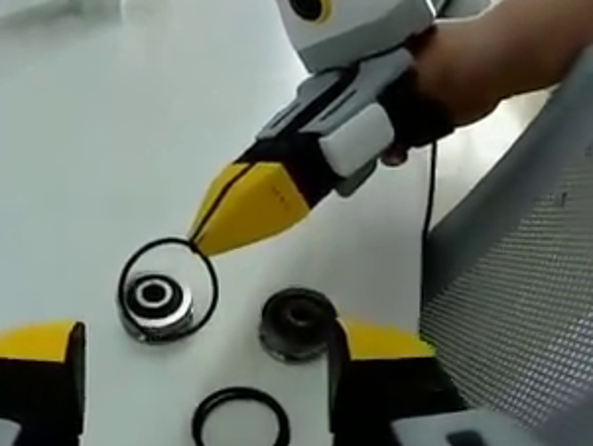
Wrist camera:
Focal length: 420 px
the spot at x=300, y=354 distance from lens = 0.214 m
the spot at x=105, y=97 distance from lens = 0.414 m
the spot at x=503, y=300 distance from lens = 0.235 m
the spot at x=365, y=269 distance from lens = 0.282 m
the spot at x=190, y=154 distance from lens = 0.353 m
